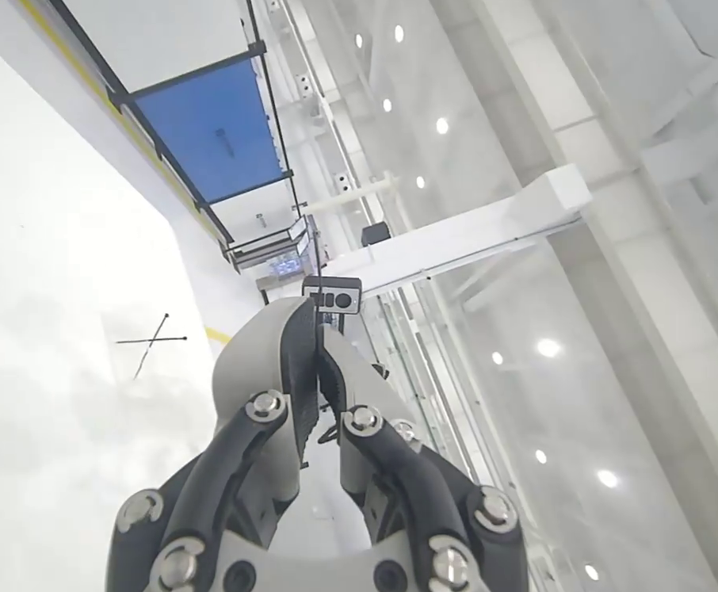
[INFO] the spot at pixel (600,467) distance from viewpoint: 3.7 m
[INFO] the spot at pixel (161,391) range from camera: 0.4 m
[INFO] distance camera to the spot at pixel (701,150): 2.6 m
